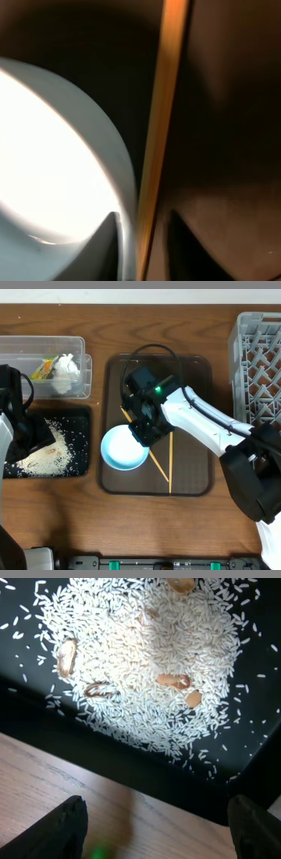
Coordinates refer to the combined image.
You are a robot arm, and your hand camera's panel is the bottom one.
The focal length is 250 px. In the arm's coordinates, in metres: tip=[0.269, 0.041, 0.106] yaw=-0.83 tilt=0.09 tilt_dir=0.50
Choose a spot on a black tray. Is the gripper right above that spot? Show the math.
Black tray: at (60, 743)
Going straight down, the gripper lands at: (151, 709)
Gap right in the picture ≈ -0.066 m
Gap up in the picture ≈ -0.017 m
Picture right, in the arm's axes = (cos(yaw), sin(yaw)) = (cos(-0.83), sin(-0.83)) = (0.675, -0.738)
Picture up, in the arm's axes = (-sin(yaw), cos(yaw)) = (0.738, 0.675)
Move = gap right × picture right + gap up × picture up = -0.066 × (0.675, -0.738) + (-0.017) × (0.738, 0.675) = (-0.057, 0.037) m
New position = tip + move = (0.269, 0.041) + (-0.057, 0.037) = (0.212, 0.078) m
Distance to move = √((-0.057)² + 0.037²) = 0.068 m
Lined up (within 0.02 m)? 0.068 ≥ 0.02, so no
